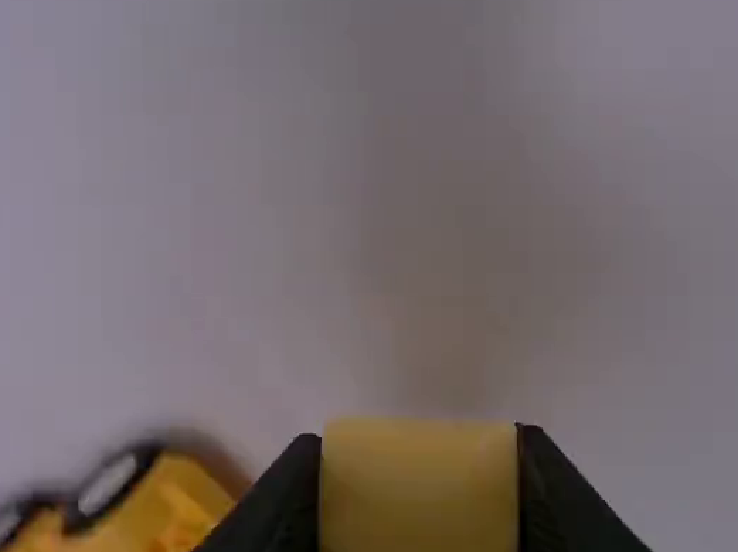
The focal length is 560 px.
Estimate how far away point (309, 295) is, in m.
0.134
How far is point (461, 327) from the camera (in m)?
0.136
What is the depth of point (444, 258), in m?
0.128
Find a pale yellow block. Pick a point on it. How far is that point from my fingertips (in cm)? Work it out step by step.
Where the fingertips would meet: at (423, 460), depth ~ 9.5 cm
Pale yellow block: at (419, 494), depth ~ 8.2 cm
Ahead = object depth - fingertip depth = 8.2 - 9.5 = -1.3 cm
Right of the fingertips ~ -0.1 cm
Down from the fingertips ~ 0.0 cm
Distance = sqrt(ahead**2 + right**2 + down**2) = sqrt((-1.3)**2 + (-0.1)**2 + 0.0**2) = 1.3 cm
